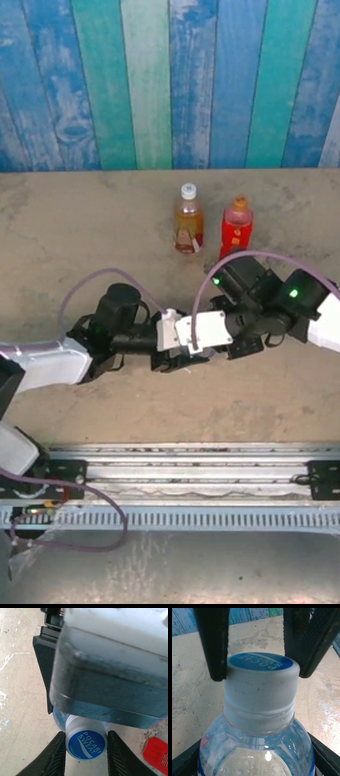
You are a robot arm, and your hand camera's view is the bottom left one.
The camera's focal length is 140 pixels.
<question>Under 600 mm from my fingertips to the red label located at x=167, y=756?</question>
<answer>yes</answer>
